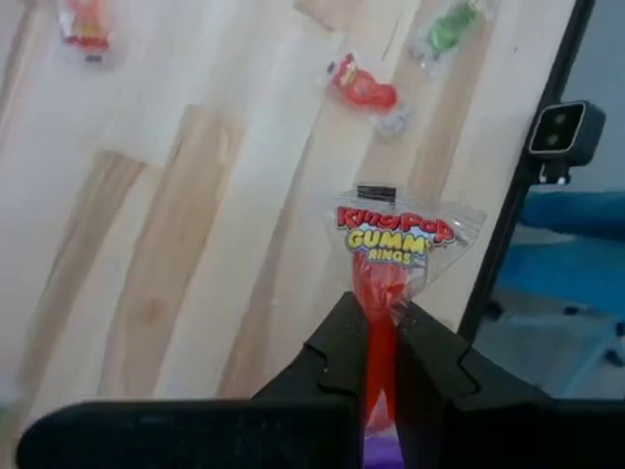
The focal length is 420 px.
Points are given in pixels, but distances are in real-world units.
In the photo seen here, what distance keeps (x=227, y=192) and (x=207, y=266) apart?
0.182ft

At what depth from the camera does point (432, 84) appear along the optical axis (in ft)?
1.11

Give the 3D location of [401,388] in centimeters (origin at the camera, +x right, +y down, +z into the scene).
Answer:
(1.7, 3.0, 8.1)

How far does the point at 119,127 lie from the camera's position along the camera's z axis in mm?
285

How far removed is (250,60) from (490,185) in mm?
224

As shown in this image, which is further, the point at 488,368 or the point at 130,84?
the point at 130,84

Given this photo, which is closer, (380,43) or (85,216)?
(85,216)

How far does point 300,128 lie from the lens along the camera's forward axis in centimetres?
31.5

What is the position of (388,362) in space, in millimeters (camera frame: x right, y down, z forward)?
(16, 28, 90)

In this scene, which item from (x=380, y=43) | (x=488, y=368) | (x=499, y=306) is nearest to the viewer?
(x=488, y=368)

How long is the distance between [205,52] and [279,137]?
7.5cm

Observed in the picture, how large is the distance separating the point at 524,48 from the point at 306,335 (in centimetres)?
30.7

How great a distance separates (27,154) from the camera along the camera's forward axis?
0.897 feet

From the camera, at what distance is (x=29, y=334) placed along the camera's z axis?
28.5cm

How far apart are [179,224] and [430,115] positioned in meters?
0.21

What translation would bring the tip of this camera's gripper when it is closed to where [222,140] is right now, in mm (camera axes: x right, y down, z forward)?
(-80, -87, 193)

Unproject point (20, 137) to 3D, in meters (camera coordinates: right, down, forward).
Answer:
(-0.182, -0.060, 0.272)

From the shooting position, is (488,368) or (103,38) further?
(103,38)

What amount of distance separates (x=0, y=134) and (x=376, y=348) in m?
0.28

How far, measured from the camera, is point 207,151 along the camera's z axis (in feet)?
0.99

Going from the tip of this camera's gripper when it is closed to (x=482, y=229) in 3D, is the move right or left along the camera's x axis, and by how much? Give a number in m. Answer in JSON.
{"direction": "right", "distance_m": 0.134}

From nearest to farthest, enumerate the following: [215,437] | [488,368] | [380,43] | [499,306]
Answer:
[215,437] → [488,368] → [380,43] → [499,306]

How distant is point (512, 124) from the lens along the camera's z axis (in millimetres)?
361

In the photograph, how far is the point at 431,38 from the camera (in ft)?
1.09

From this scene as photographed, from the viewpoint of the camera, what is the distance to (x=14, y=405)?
0.29 m

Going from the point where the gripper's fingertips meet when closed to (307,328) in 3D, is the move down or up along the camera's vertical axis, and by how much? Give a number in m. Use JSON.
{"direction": "down", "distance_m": 0.055}

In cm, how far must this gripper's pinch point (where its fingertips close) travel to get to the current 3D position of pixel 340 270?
22.7
